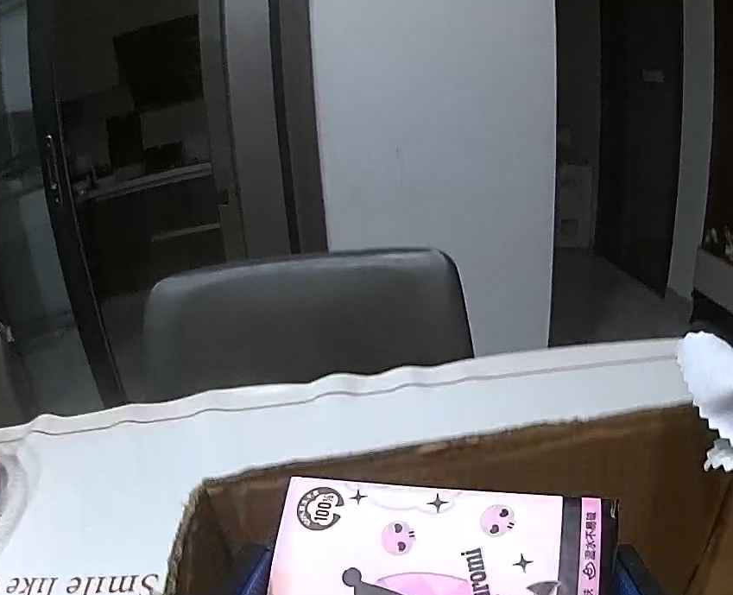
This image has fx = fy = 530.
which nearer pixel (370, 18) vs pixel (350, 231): pixel (370, 18)
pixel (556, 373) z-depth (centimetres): 50.2
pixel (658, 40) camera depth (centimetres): 232.5
